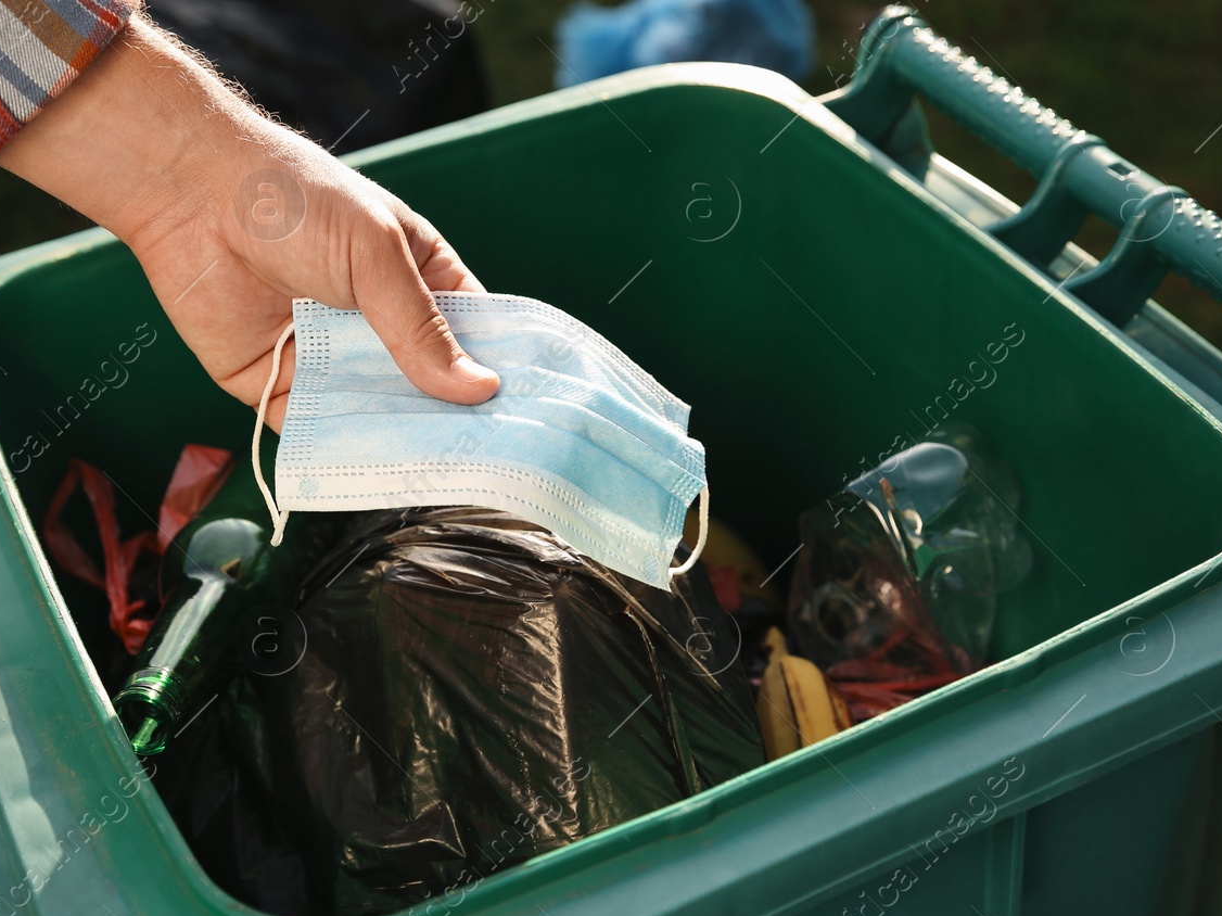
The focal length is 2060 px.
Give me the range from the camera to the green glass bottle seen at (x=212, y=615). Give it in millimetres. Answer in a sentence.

Measured from the camera, the green glass bottle seen at (x=212, y=615) is 885 millimetres away.

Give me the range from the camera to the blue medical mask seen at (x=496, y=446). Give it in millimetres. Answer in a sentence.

Measured from the camera, the blue medical mask seen at (x=496, y=446) is 797 millimetres away.

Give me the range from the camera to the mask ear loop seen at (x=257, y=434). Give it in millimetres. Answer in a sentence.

Measured from the camera, the mask ear loop seen at (x=257, y=434) is 802 millimetres away.

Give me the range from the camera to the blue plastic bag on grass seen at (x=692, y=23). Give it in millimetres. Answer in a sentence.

Measured from the camera, the blue plastic bag on grass seen at (x=692, y=23) is 1711 millimetres away.

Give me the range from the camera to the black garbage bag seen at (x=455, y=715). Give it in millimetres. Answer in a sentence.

Measured from the camera, the black garbage bag seen at (x=455, y=715) is 796 millimetres away.

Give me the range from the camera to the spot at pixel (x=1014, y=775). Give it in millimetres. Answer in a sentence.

Measured from the camera, the spot at pixel (x=1014, y=775) is 723 millimetres away.

